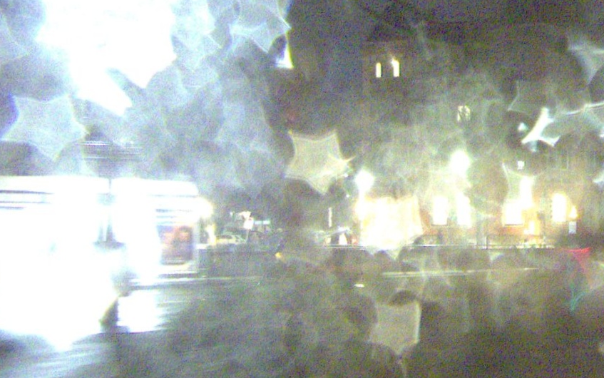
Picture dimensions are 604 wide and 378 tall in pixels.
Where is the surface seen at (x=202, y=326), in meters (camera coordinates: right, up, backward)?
(-1.04, -1.44, -7.98)

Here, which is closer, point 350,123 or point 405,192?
point 350,123

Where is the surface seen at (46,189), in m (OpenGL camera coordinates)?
(-6.63, -0.04, -20.55)

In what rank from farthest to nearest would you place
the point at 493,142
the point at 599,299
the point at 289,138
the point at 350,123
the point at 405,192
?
the point at 405,192, the point at 493,142, the point at 350,123, the point at 599,299, the point at 289,138

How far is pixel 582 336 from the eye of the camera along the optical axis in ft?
21.9

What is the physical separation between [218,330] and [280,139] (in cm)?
220

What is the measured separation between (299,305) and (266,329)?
1082 millimetres

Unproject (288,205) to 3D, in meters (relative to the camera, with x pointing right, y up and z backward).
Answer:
(-0.11, -0.15, -6.79)

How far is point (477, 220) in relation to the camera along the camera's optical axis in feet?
167

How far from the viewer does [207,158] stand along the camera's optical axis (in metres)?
49.3

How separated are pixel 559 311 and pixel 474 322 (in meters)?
1.37

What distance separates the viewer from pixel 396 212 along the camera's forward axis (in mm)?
57896

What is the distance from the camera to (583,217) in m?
52.4

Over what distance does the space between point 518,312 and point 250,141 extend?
39.0 m

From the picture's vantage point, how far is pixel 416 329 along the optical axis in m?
7.19

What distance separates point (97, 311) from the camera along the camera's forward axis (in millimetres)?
12429

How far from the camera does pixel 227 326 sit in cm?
791

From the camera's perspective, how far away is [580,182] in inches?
2066

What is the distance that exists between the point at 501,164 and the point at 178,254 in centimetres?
3726

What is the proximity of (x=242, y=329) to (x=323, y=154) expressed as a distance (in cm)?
3697

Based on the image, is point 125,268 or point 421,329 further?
point 125,268

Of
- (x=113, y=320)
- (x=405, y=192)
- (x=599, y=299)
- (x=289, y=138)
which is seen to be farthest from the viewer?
(x=405, y=192)

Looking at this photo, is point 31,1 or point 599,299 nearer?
point 31,1
